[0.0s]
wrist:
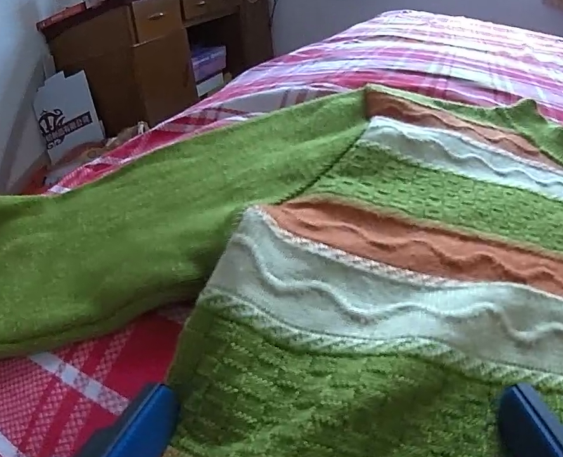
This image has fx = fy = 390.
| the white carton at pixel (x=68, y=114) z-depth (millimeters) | 1450 |
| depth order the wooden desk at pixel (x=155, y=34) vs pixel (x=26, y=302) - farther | wooden desk at pixel (x=155, y=34) |
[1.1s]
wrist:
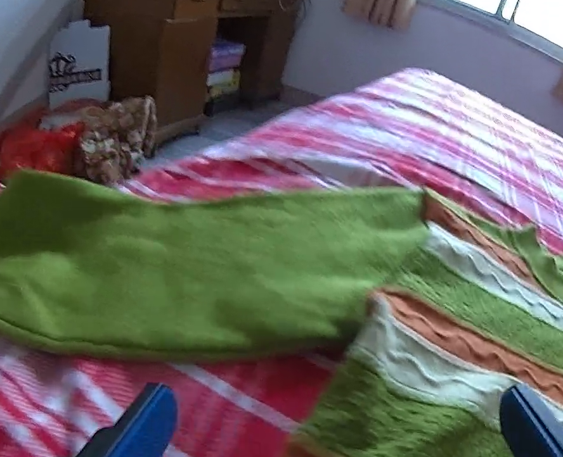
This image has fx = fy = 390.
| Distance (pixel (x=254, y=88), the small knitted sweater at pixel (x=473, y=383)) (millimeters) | 2107 |
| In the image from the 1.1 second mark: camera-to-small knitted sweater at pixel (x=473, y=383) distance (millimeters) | 181 |
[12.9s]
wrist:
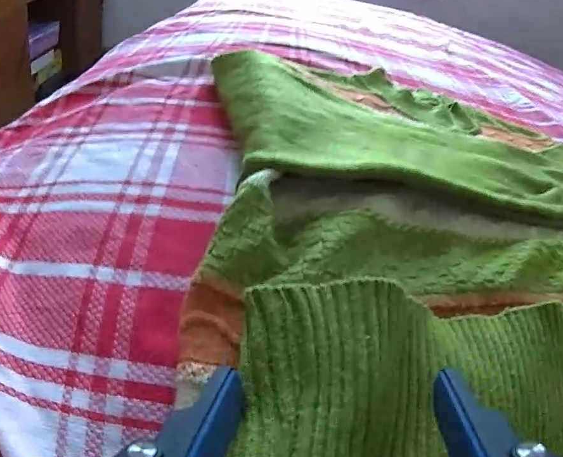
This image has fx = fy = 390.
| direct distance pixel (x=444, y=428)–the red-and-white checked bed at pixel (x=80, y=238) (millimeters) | 167 |
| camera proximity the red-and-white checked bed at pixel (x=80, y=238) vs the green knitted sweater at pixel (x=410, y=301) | green knitted sweater |
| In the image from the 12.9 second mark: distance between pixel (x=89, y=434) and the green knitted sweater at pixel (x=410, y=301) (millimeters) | 123 |
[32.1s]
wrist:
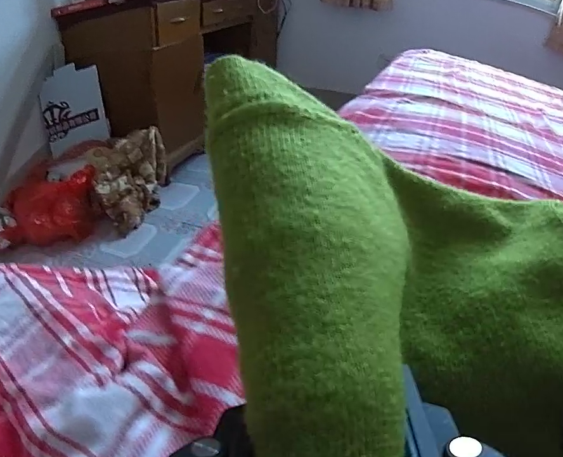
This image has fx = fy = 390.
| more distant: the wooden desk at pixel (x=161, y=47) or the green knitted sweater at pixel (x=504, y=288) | wooden desk |
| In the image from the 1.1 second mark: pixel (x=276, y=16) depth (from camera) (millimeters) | 1883 |
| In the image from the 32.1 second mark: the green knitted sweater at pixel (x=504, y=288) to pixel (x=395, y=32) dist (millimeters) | 2183 |
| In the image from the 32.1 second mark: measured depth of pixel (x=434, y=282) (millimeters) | 131 |
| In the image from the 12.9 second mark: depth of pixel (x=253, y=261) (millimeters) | 155 |
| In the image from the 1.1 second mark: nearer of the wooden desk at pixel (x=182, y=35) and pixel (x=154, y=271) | pixel (x=154, y=271) |
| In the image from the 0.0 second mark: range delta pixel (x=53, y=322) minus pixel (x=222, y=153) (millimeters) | -86 |
